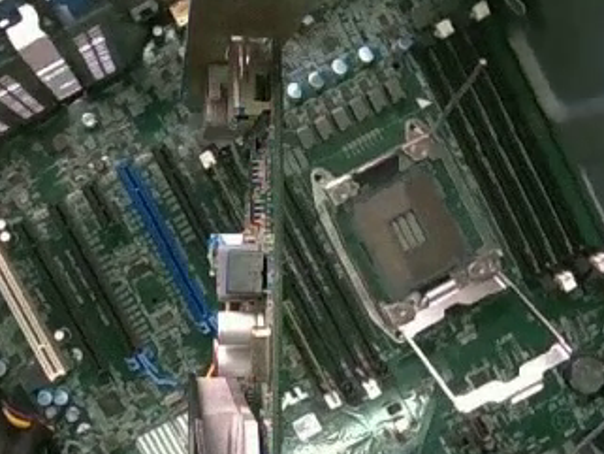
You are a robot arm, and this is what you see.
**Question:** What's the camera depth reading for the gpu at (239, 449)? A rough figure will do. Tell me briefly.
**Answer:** 134 millimetres.

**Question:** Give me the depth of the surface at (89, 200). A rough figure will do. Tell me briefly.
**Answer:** About 370 millimetres.

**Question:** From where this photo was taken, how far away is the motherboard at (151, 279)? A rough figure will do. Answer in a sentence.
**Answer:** I'd estimate 384 millimetres.

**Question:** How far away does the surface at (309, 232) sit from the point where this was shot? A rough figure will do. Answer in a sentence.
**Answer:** That's 394 millimetres.

